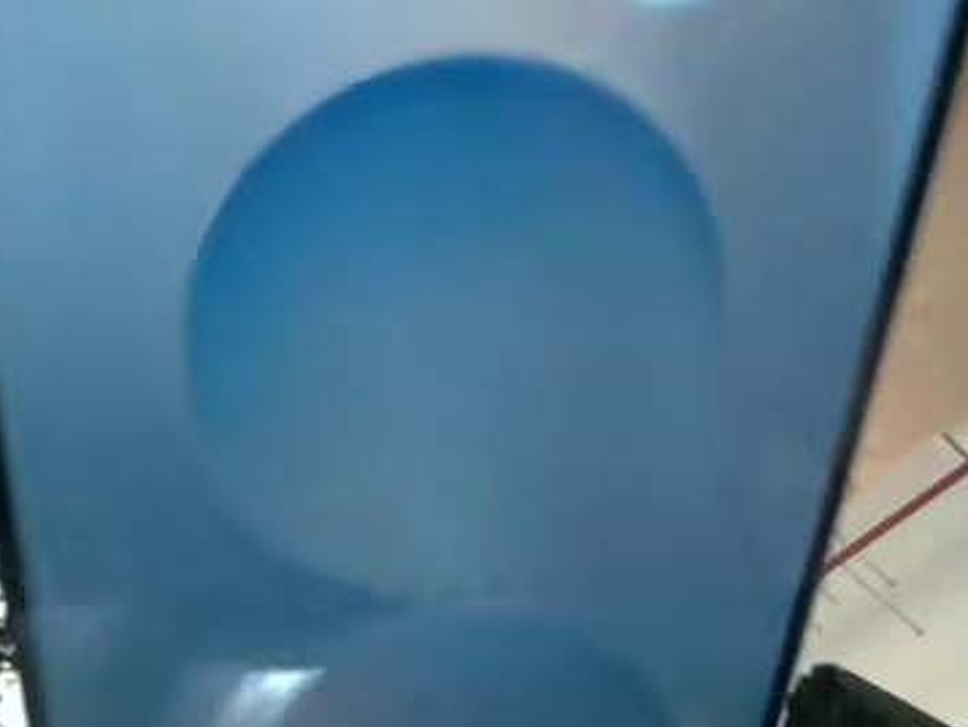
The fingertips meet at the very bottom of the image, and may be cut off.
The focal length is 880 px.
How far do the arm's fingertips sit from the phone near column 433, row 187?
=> 2.3 in
